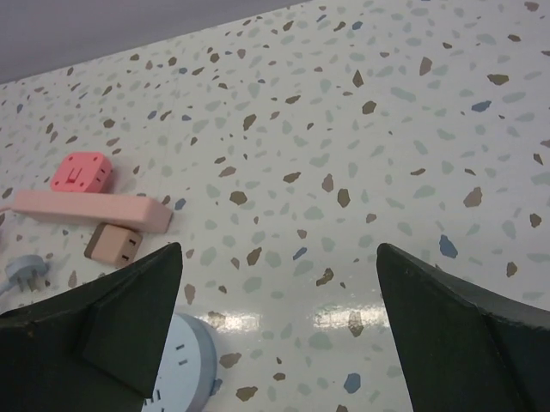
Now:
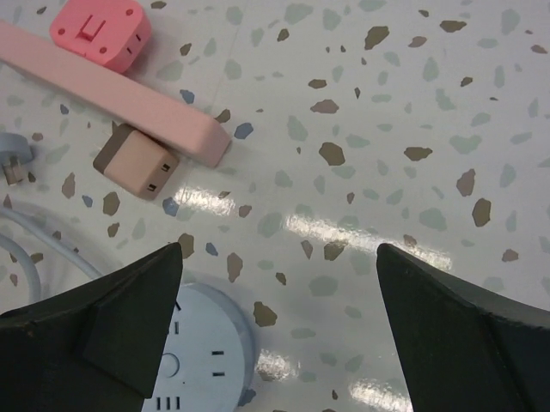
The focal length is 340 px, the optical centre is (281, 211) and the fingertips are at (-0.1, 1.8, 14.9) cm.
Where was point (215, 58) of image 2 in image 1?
[155, 168]
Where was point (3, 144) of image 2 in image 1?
[25, 262]
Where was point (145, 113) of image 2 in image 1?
[110, 209]
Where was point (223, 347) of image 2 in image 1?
[183, 342]
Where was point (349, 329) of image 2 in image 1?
[277, 307]
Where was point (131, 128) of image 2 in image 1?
[104, 224]
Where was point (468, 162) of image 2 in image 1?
[325, 171]
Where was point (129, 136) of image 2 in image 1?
[104, 229]
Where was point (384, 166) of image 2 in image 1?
[273, 193]
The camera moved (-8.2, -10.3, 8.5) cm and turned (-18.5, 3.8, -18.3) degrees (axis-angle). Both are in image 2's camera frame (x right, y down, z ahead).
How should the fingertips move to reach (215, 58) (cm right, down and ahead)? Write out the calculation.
Same point in image 1: (155, 168)
Lens distortion: small
Corrected for the turn = (155, 168) rotated by (18.5, -3.8, 18.3) degrees = (154, -3)
Parallax in x = 154 - 215 = -61 px
Pixels from centre = 154 - 281 = -127 px
Depth = (focal length * move right - pixels from centre * move ahead) / parallax = (340 * (-8.2) - (-127) * 8.5) / (-61) = (-2788 - (-1079.5)) / (-61) = -1708.5 / (-61) = 28.0 cm
Right of the camera = (x - centre x) * depth / focal length = (215 - 281) * 28.0 / 340 = -5.4 cm
Down from the camera = (y - centre y) * depth / focal length = (58 - 211) * 28.0 / 340 = -12.6 cm
Offset = (right, down, depth) - fingertips = (-5.4, -12.6, 28.0) - (-0.1, 1.8, 14.9) = (-5.3, -14.4, 13.1) cm
Between the fingers? no
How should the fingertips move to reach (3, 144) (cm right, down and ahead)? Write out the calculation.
Same point in image 1: (25, 262)
Lens distortion: small
Corrected for the turn = (25, 262) rotated by (18.5, -3.8, 18.3) degrees = (-10, 56)
Parallax in y = 56 - 144 = -88 px
Pixels from centre = 56 - 211 = -155 px
Depth = (focal length * move down - pixels from centre * move ahead) / parallax = (340 * (-10.3) - (-155) * 8.5) / (-88) = (-3502 - (-1317.5)) / (-88) = -2184.5 / (-88) = 24.8 cm
Right of the camera ≈ -20.7 cm
Down from the camera ≈ -4.9 cm
Offset = (right, down, depth) - fingertips = (-20.7, -4.9, 24.8) - (-0.1, 1.8, 14.9) = (-20.6, -6.7, 9.9) cm
Between the fingers? no
